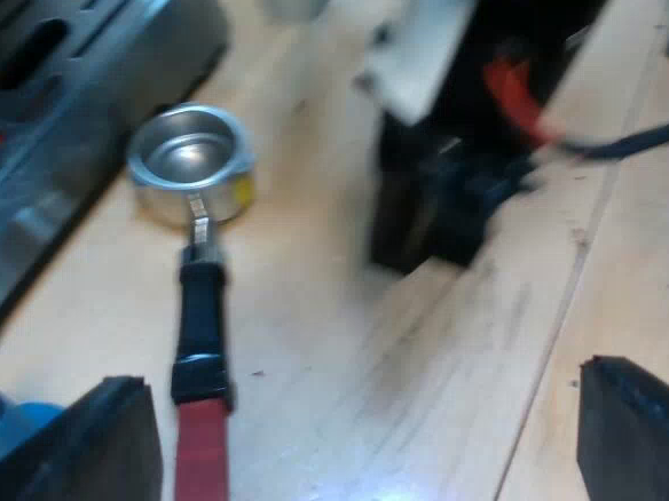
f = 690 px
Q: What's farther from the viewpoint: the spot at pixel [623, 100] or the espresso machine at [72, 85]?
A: The spot at pixel [623, 100] is the farther one.
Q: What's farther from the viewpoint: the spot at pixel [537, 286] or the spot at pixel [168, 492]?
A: The spot at pixel [537, 286] is the farther one.
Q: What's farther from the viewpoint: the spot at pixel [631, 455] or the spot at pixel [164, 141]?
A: The spot at pixel [164, 141] is the farther one.
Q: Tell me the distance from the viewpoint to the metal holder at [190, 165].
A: Its depth is about 37.9 centimeters.
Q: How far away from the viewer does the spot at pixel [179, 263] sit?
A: About 36.9 centimeters from the camera.
